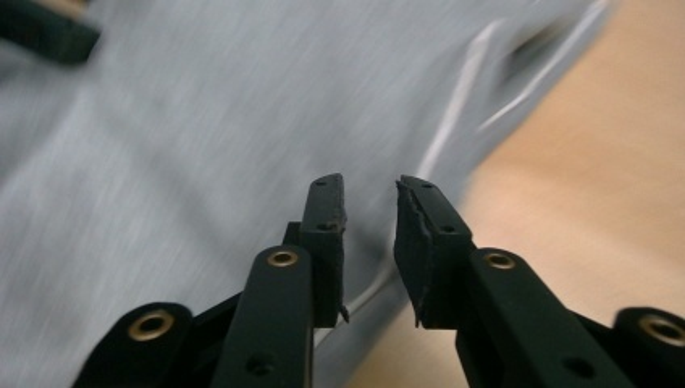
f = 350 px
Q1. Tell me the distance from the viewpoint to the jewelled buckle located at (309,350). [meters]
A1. Not in the image

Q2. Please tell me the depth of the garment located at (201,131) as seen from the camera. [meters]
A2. 0.161

